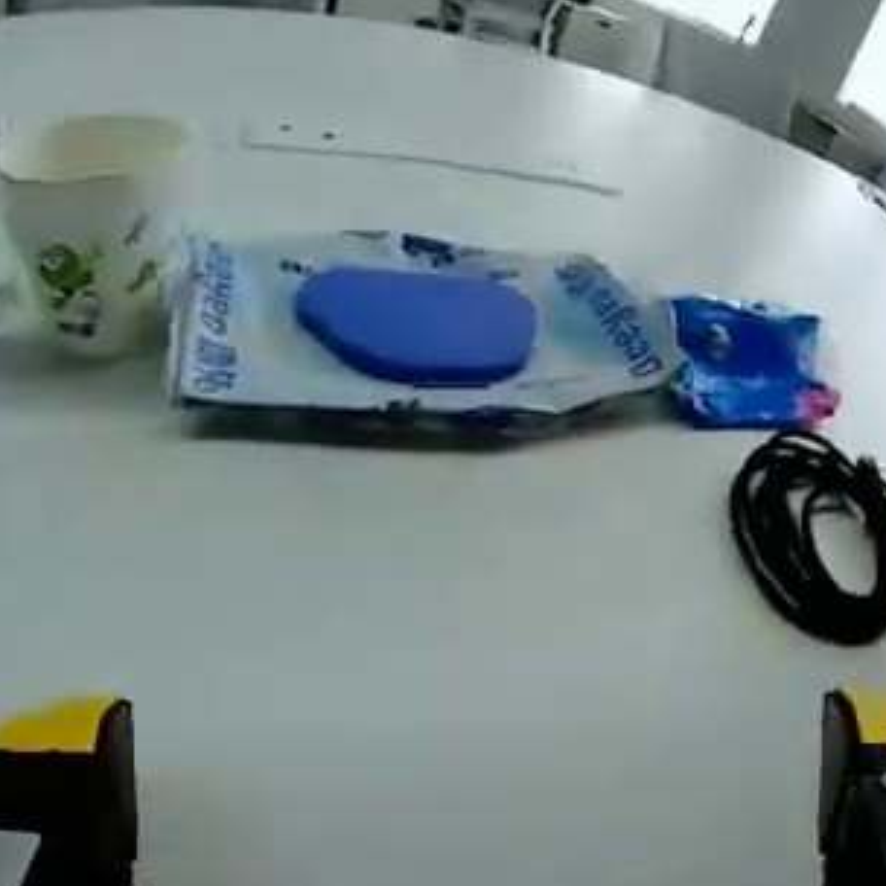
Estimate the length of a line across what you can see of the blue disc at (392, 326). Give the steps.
Real size ≈ 10.3 cm
Edges: (297, 322), (536, 334)
Size in pixels = sqrt((536 - 297)^2 + (334 - 322)^2) = 239 px
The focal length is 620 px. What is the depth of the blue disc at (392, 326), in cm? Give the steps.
Distance from the camera = focal length * real size / size in pixels = 620 * 10.3 / 239 = 26.7 cm
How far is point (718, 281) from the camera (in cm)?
41.2
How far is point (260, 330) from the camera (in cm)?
22.7
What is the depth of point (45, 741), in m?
0.072
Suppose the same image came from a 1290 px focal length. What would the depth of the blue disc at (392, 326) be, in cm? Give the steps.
Distance from the camera = focal length * real size / size in pixels = 1290 * 10.3 / 239 = 55.6 cm
